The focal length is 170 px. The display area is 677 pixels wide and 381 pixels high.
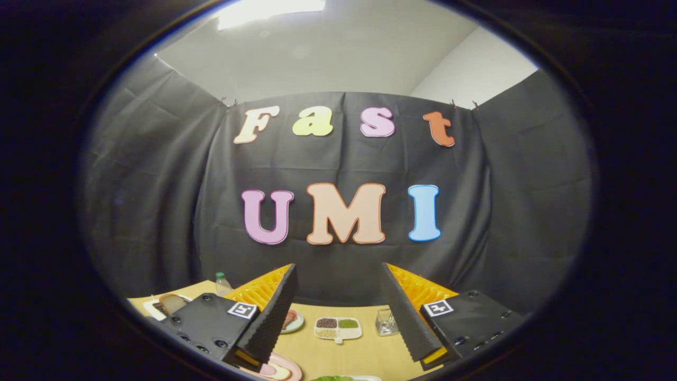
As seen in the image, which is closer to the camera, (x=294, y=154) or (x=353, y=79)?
(x=294, y=154)

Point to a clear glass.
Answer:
[386, 321]

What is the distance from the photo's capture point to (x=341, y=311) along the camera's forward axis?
58.2 centimetres

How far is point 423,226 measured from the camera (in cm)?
71.0

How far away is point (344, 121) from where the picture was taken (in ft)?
2.690

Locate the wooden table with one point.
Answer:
[365,354]

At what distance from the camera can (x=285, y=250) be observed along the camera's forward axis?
735 millimetres

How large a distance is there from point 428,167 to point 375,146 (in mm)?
285

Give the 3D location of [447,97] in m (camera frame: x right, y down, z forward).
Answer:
(0.888, -0.974, 1.018)

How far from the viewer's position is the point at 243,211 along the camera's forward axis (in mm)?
765

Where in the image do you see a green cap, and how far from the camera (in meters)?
(220, 275), 0.413 meters

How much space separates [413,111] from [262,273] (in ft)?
4.185

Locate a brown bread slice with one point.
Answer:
(172, 302)

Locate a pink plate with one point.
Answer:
(296, 370)

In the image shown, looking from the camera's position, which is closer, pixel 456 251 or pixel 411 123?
pixel 456 251

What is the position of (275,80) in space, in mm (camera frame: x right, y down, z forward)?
(-776, -1547, 1442)

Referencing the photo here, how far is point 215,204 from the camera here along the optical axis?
772mm

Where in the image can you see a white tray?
(367, 379)

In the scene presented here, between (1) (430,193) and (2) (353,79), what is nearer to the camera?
(1) (430,193)

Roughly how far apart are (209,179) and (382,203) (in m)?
0.967

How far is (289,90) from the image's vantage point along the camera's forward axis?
164.6cm

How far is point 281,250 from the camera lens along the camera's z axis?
736 mm

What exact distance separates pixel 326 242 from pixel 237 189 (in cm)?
55.5
